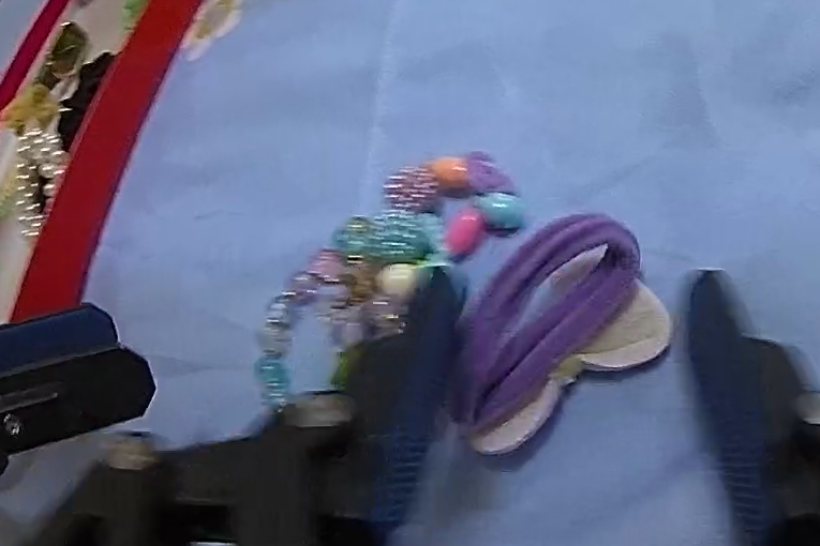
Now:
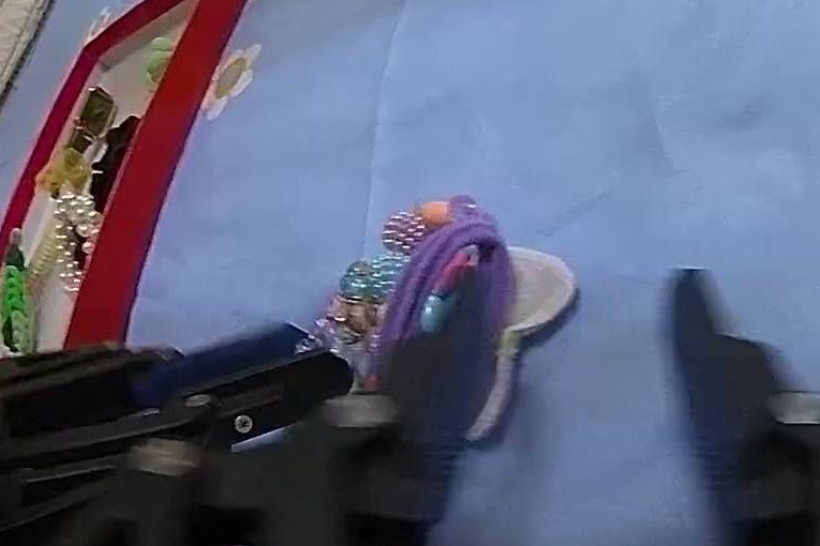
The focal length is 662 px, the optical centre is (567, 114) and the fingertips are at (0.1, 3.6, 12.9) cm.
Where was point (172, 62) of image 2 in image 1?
out of view
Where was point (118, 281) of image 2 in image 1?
[80, 227]
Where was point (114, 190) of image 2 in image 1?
[82, 129]
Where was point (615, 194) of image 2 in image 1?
[653, 163]
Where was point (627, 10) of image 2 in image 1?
out of view
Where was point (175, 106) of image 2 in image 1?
[153, 45]
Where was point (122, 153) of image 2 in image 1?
[94, 91]
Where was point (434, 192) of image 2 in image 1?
[448, 147]
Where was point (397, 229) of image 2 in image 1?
[402, 184]
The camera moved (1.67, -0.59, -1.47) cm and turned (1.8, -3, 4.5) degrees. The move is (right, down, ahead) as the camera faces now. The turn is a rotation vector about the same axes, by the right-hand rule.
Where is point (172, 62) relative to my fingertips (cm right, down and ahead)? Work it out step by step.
Match in image 1: out of view, so can't triangulate
Depth by eye ≈ 29.1 cm
Right of the camera ≈ -20.0 cm
Down from the camera ≈ -2.6 cm
From the fingertips = (right, down, depth) − fingertips = (-20.0, -2.6, 29.1) − (0.1, 3.6, 12.9) = (-20.1, -6.2, 16.2) cm
Would closing now pinch that exact spot? no
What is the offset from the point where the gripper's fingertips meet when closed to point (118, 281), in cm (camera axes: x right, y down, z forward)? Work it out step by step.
Match in image 1: (80, 227)
Lens distortion: too large to triangulate
Depth by eye ≈ 23.8 cm
Right of the camera ≈ -20.0 cm
Down from the camera ≈ 7.4 cm
From the fingertips = (right, down, depth) − fingertips = (-20.0, 7.4, 23.8) − (0.1, 3.6, 12.9) = (-20.1, 3.8, 10.9) cm
Would closing now pinch that exact spot? no
